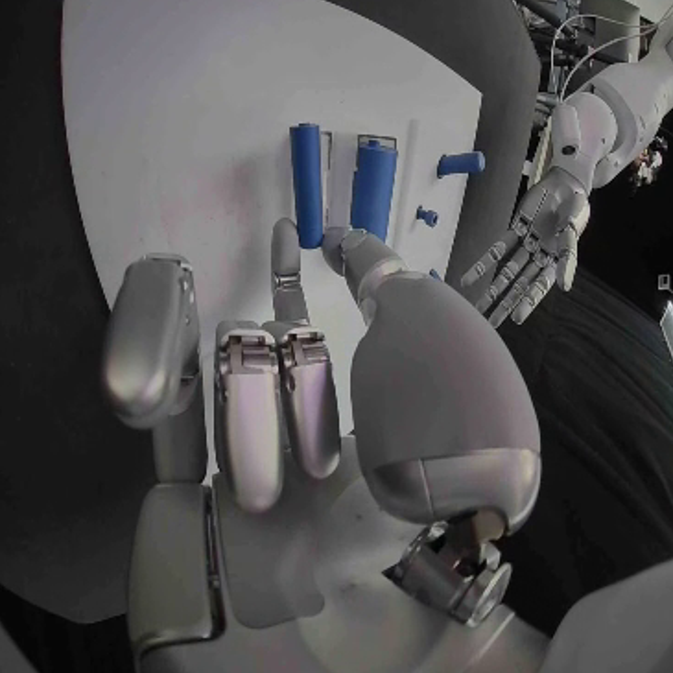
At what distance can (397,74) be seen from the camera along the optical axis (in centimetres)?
13.8

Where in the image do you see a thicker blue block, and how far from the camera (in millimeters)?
(375, 187), 140 millimeters

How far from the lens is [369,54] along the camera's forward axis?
4.65 inches

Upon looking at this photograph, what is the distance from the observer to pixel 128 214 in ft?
0.274

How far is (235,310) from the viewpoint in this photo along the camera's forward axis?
0.148m

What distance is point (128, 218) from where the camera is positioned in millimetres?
84

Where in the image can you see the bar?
(308,185)

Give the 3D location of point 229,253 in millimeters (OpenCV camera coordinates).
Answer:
(-61, -37, 129)

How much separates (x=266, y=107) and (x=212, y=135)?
0.101 ft

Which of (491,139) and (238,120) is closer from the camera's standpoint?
(238,120)

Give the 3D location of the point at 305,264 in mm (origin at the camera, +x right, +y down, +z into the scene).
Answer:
(-22, -40, 169)

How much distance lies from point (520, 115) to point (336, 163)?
0.545m

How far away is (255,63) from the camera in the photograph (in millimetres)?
87

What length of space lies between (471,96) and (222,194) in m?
0.295

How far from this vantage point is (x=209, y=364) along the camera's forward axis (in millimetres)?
150

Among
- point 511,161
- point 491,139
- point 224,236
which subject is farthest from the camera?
point 511,161

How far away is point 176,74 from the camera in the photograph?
0.225 ft

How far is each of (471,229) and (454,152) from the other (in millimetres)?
182

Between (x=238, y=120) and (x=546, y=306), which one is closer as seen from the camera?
(x=238, y=120)
